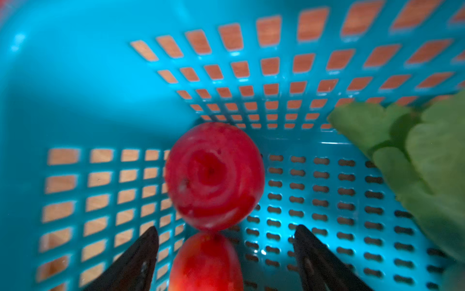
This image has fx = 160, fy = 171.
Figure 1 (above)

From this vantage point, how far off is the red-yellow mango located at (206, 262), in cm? About 9 cm from the camera.
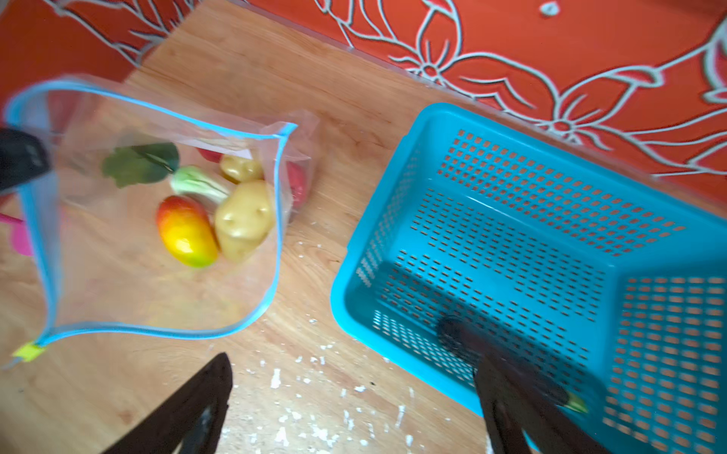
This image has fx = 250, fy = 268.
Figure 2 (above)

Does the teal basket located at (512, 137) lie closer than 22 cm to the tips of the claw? no
